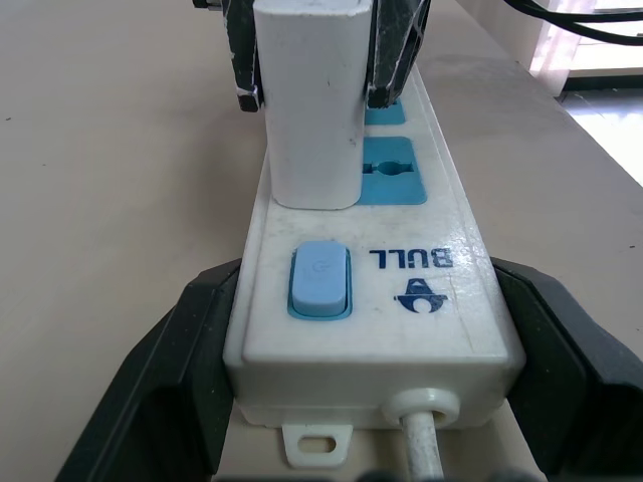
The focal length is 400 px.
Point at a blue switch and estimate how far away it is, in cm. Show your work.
Pixel: (319, 293)
Endpoints: (291, 279), (348, 279)
Size in pixels = 348 − 291 = 57 px
Physical size ≈ 1.2 cm
Distance from the camera = focal length × physical size ÷ size in pixels = 400 × 1.2 ÷ 57 = 8.4 cm
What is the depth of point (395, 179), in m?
0.111
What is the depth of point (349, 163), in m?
0.092
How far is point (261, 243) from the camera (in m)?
0.096
